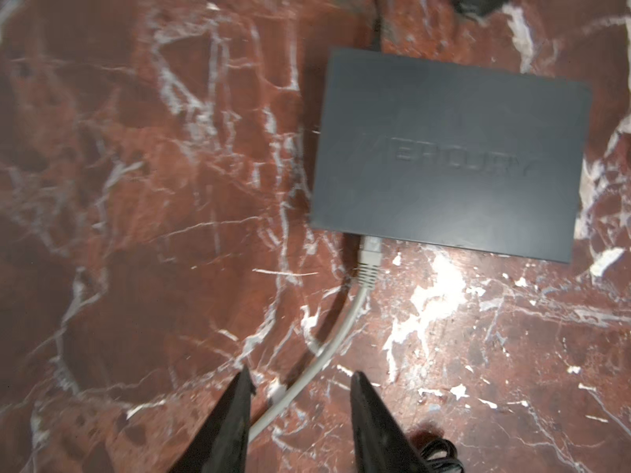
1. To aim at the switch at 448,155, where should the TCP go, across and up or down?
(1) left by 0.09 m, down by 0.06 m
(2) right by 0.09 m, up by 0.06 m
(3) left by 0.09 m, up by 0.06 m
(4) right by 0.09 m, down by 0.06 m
2
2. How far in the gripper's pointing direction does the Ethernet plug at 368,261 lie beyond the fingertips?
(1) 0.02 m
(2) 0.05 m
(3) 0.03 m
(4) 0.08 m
4
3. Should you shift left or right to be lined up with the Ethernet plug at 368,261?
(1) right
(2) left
1
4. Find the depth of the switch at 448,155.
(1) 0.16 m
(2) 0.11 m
1
